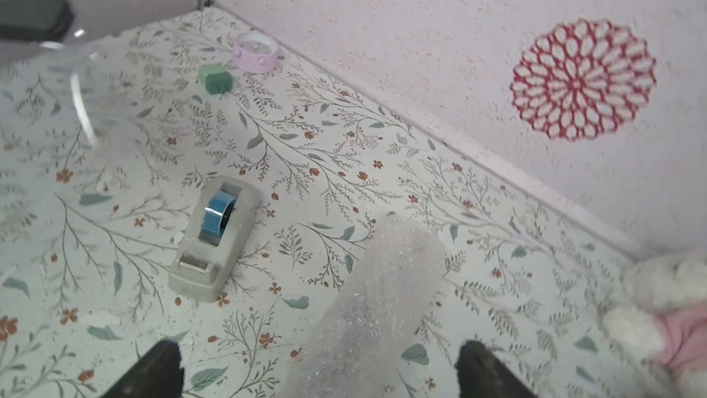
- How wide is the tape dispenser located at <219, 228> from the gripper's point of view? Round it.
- About 2 inches.
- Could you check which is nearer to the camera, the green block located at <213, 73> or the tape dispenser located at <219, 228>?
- It looks like the tape dispenser is nearer.
